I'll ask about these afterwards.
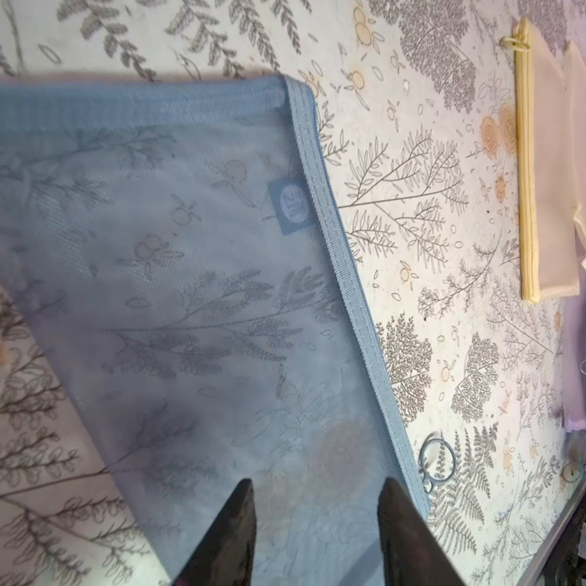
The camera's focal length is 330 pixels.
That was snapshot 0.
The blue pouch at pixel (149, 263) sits 10.7 centimeters from the camera.
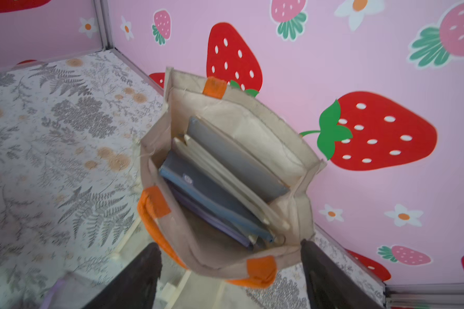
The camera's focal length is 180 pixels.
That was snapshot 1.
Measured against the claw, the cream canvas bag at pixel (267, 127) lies right.
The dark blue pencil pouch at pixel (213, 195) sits 19.7 centimeters from the gripper's fingertips.
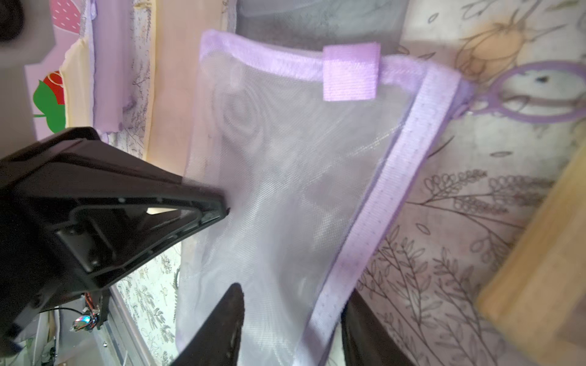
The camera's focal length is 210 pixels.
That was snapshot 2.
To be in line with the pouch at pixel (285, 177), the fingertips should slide 0.3 centimeters left.
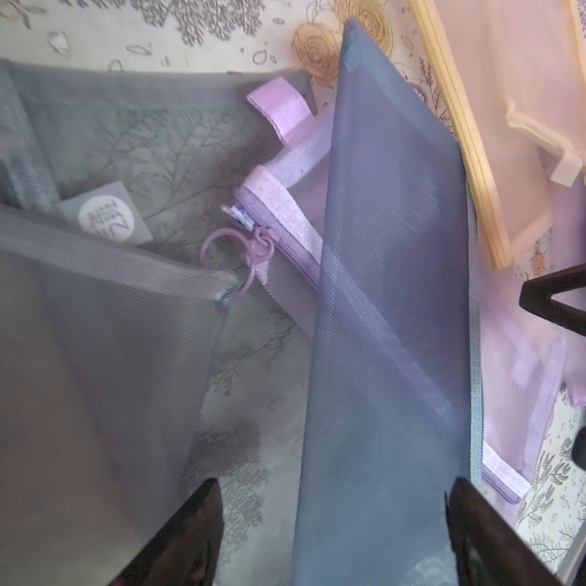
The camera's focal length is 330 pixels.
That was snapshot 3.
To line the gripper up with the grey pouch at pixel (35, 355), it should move 9.4 centimeters left and 2.9 centimeters up.
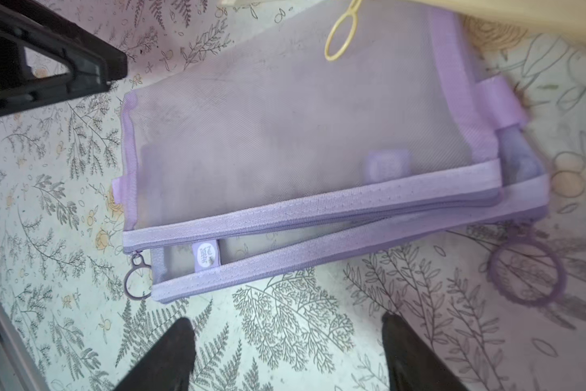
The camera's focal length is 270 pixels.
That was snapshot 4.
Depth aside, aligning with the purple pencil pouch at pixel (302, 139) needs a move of 0.8 centimeters right and 3.4 centimeters up.
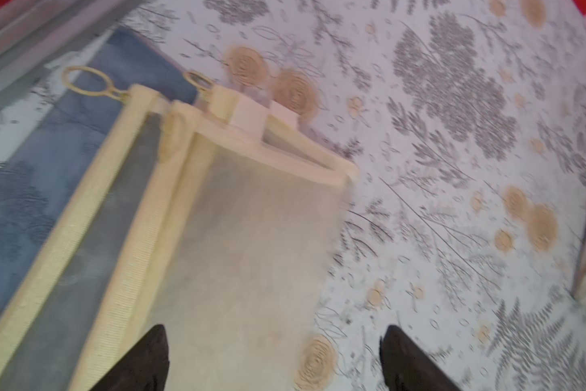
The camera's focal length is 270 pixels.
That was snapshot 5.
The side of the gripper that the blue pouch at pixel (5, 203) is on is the left.
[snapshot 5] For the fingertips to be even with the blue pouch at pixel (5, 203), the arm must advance 6.5 centimeters.
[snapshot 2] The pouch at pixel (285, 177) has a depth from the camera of 11.6 centimeters.
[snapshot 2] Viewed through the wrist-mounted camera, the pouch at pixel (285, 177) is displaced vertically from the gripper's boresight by 3.7 centimeters up.
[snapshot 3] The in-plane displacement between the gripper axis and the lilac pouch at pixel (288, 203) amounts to 1.8 centimeters left and 6.5 centimeters up.
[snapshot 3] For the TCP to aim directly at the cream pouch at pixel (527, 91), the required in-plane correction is 12.5 centimeters right and 10.8 centimeters up.
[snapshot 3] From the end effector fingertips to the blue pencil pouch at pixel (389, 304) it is 7.5 centimeters.
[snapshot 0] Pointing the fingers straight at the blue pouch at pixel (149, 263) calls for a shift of 5.7 centimeters left and 5.1 centimeters up.
